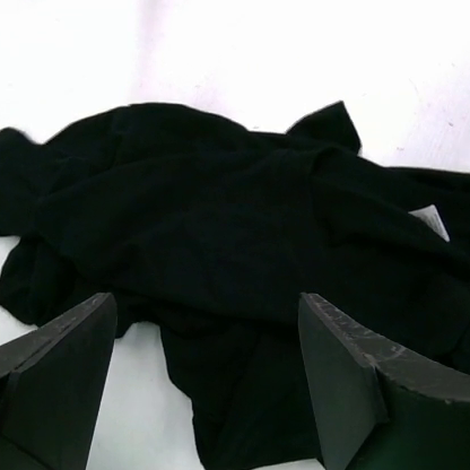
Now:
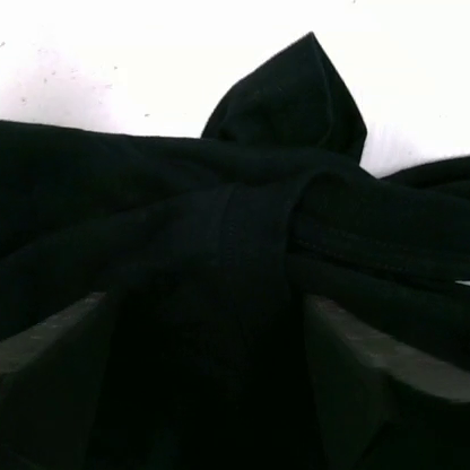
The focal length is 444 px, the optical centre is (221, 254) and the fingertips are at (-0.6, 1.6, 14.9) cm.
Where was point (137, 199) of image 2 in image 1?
[246, 143]
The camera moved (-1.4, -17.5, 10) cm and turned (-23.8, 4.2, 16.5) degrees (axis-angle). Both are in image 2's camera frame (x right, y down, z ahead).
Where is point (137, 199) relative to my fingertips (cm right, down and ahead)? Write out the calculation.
In image 1: (246, 143)
Lens distortion: small
Corrected for the turn = (246, 143) rotated by (23.8, -4.2, -16.5) degrees = (144, -86)
Shift in y = -86 − 199 = -285 px
Pixels from centre = -86 − 254 = -340 px
Depth = (focal length × move down − pixels from centre × move ahead) ÷ shift = (444 × (-17.5) − (-340) × 10) ÷ (-285) = (-7770 − (-3400)) ÷ (-285) = -4370 ÷ (-285) = 15.3 cm
Right of the camera = (x − centre x) × depth ÷ focal length = (137 − 221) × 15.3 ÷ 444 = -2.9 cm
Down from the camera = (y − centre y) × depth ÷ focal length = (199 − 254) × 15.3 ÷ 444 = -1.9 cm
From the fingertips = (right, down, depth) − fingertips = (-2.9, -1.9, 15.3) − (-0.6, 1.6, 14.9) = (-2.3, -3.5, 0.4) cm
Between the fingers? no
